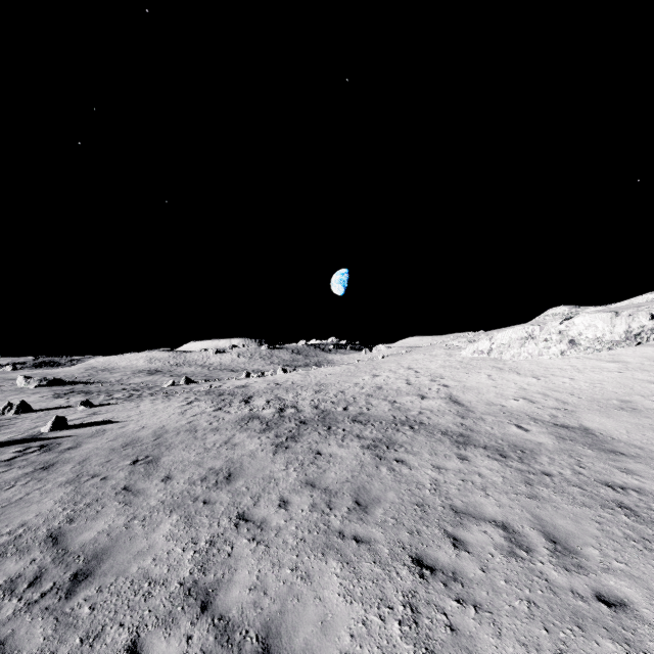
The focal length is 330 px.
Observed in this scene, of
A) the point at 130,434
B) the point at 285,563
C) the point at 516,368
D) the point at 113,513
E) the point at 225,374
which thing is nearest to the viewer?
the point at 285,563

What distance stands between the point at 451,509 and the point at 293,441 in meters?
6.56

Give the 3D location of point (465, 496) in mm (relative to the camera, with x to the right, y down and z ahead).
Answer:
(3536, 4319, 8352)

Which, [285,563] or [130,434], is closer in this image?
[285,563]

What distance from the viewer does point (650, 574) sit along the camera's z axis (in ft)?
18.4

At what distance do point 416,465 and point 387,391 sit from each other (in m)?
11.2

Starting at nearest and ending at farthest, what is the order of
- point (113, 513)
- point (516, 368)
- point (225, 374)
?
point (113, 513), point (516, 368), point (225, 374)

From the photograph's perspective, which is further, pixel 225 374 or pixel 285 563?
pixel 225 374

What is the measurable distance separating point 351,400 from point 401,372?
917cm

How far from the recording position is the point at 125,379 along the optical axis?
7544 centimetres

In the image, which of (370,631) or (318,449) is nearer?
(370,631)

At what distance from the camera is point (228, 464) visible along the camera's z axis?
1087cm

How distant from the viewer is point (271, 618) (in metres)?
5.12

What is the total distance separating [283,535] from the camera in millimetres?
7031

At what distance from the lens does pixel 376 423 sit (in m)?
14.6

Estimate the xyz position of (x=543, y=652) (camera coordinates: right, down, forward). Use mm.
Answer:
(2956, 4452, 4473)

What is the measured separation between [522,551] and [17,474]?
14.4 meters

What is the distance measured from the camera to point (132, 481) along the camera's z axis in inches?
388

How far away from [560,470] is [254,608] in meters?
8.63

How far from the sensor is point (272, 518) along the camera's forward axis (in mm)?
7695

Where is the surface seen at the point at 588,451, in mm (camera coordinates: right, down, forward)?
(8084, 3844, 10125)

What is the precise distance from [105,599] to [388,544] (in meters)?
5.16

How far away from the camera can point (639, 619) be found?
4867mm
